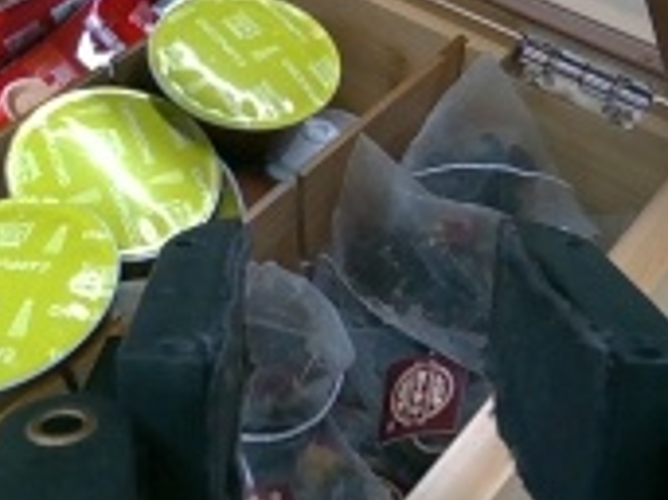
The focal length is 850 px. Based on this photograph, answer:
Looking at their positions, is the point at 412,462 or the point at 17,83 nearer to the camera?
the point at 412,462

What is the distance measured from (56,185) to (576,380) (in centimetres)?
15.7

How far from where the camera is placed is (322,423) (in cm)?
17.8

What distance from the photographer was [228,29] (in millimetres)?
236

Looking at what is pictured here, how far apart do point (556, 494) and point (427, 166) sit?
0.14 meters

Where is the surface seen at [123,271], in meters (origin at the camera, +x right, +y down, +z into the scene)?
(-0.050, 0.005, 0.199)

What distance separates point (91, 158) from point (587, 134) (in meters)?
0.13

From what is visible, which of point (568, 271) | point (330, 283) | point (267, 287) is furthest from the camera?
point (330, 283)

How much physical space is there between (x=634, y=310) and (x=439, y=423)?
0.324ft

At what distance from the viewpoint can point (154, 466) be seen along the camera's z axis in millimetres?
73

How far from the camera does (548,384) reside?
8.4 centimetres

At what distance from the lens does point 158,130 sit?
0.718ft

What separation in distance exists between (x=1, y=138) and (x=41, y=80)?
0.02 m

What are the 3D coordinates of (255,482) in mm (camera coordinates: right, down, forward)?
(-15, 44, 161)

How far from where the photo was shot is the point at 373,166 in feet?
0.63

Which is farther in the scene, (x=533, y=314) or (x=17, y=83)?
(x=17, y=83)

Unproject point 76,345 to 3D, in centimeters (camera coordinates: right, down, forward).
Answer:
(-5.0, 1.9, 16.4)

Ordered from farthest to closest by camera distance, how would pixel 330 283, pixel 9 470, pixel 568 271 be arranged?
pixel 330 283 → pixel 568 271 → pixel 9 470

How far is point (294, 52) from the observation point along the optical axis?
0.24m

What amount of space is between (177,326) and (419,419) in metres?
0.11

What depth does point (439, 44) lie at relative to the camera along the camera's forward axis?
240 mm

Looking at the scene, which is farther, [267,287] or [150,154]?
[150,154]

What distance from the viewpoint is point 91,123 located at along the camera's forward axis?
0.21 meters
